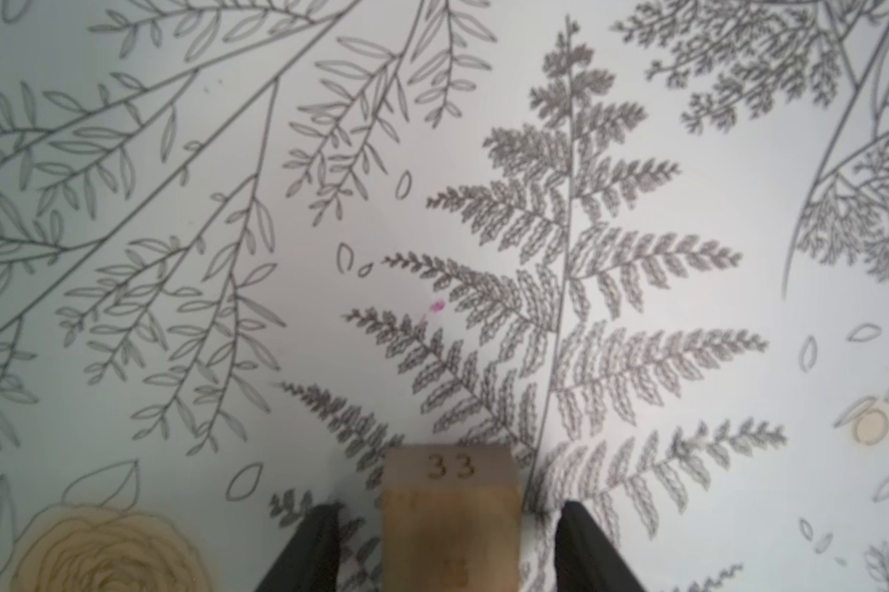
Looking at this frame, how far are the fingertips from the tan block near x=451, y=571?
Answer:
About 10 millimeters.
